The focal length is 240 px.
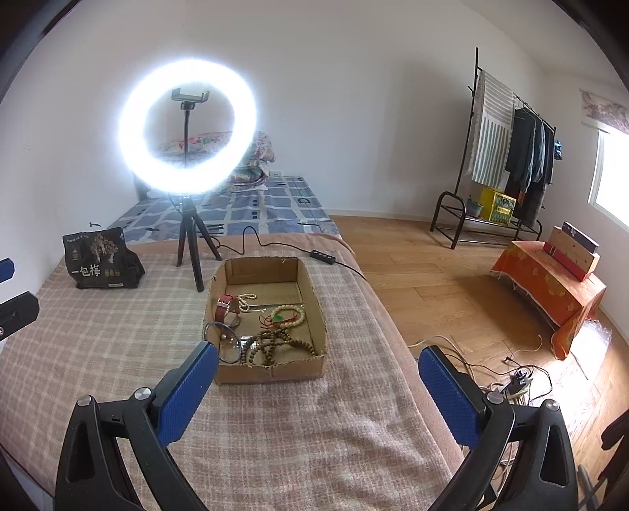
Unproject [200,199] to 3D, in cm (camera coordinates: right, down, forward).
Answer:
(-56.5, -35.7, 105.0)

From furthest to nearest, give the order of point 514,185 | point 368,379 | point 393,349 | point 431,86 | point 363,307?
1. point 514,185
2. point 431,86
3. point 363,307
4. point 393,349
5. point 368,379

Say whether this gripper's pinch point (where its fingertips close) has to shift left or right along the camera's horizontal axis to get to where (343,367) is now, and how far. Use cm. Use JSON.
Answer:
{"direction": "right", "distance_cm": 4.2}

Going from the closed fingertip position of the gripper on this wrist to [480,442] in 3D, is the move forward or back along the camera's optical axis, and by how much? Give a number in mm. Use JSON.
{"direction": "back", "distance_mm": 85}

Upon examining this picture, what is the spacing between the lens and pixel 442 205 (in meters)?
1.713

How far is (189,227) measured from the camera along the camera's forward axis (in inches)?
18.10

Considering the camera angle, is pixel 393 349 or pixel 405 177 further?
pixel 405 177

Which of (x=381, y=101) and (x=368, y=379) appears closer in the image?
(x=368, y=379)

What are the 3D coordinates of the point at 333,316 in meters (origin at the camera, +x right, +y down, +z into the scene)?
(0.033, 0.083, 0.454)

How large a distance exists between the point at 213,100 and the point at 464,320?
197.4 centimetres

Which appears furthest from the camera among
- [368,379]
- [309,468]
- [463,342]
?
[463,342]

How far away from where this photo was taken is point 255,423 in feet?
0.865

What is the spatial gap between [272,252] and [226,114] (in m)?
1.311

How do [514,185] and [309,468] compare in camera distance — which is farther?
[514,185]

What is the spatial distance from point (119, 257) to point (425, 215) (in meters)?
2.253

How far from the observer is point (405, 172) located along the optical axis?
70.78 inches

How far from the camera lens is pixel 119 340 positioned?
32.5 centimetres

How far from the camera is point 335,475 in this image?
0.701 feet

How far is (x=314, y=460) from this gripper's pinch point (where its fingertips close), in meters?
0.215

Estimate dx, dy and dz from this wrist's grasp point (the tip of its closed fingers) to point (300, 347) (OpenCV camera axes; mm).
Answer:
(-25, 81, 241)

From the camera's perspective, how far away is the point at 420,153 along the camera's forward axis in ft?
5.619

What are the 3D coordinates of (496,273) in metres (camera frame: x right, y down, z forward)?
(1.189, 0.005, 1.272)

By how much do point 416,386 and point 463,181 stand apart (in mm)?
1983

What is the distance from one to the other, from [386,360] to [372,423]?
117 mm

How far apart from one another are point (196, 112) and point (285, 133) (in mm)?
666

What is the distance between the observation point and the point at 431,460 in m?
0.220

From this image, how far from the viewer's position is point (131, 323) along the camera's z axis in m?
0.367
